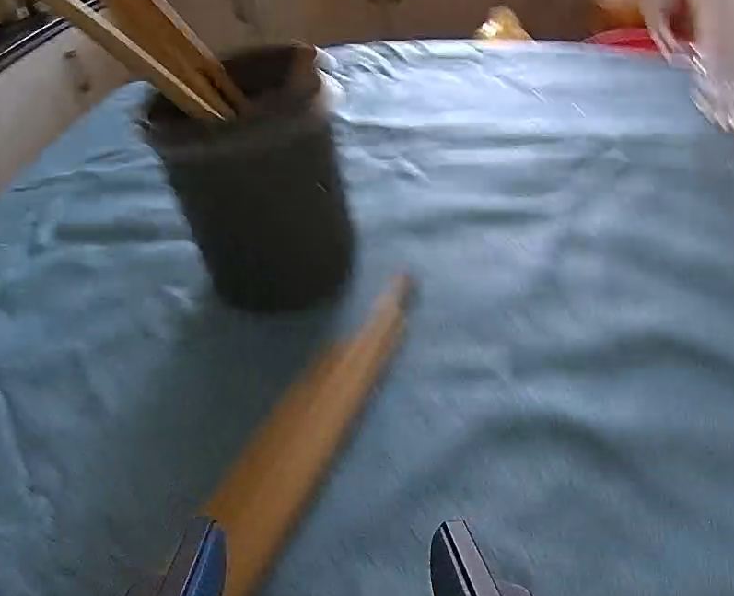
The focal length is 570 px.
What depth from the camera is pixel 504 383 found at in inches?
8.09

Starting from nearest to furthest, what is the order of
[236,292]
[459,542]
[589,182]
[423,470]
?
[459,542] → [423,470] → [236,292] → [589,182]

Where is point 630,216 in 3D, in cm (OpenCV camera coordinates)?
(13.6, -4.6, 27.0)

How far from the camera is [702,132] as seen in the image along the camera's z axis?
0.332m

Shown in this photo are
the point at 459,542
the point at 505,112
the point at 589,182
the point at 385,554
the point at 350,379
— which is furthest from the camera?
the point at 505,112

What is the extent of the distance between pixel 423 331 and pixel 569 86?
279 millimetres

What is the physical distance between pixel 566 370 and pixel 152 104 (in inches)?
7.83

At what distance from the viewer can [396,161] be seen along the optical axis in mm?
336

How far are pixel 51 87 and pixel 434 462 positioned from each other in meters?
1.393

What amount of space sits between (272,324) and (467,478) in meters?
0.114

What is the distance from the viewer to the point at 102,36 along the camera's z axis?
160mm

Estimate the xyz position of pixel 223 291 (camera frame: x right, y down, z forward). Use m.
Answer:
(-0.067, -0.004, 0.260)

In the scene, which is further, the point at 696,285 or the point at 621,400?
the point at 696,285

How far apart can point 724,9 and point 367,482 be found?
387 millimetres

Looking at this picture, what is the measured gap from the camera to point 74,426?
222mm

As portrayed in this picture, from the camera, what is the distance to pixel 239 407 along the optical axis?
21.6 cm

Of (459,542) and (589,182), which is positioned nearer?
(459,542)

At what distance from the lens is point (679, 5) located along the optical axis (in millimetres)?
931

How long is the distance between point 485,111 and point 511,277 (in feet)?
0.575

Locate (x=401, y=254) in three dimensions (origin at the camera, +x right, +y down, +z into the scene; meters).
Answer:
(0.017, -0.021, 0.271)

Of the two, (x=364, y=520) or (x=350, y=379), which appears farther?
(x=350, y=379)

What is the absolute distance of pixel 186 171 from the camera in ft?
0.679

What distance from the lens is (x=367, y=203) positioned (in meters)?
0.308
